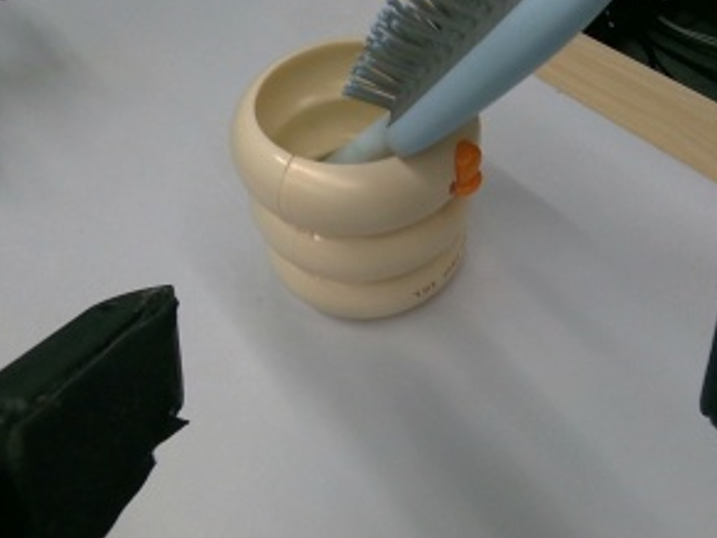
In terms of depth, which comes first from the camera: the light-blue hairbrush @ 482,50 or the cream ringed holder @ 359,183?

the light-blue hairbrush

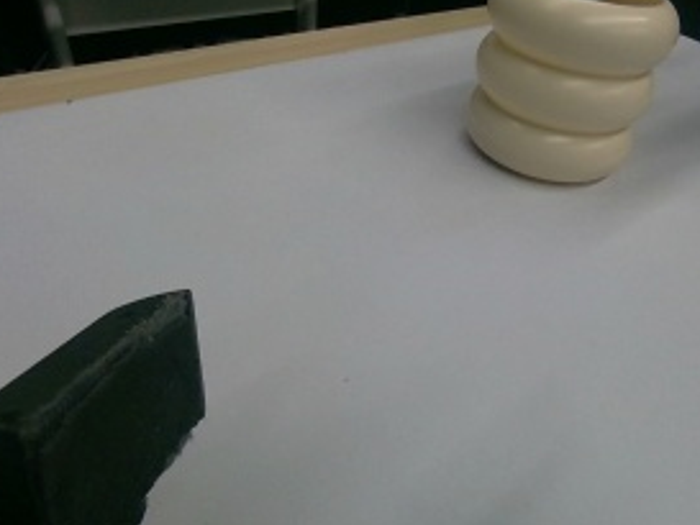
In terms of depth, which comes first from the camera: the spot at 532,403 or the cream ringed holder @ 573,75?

the spot at 532,403

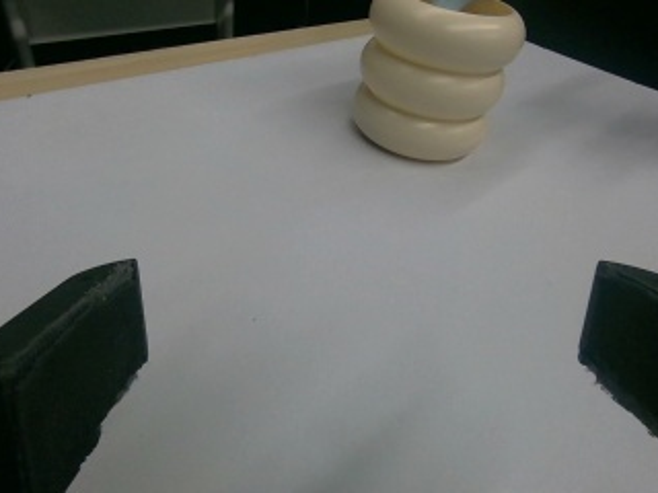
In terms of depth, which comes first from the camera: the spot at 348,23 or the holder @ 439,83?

the holder @ 439,83

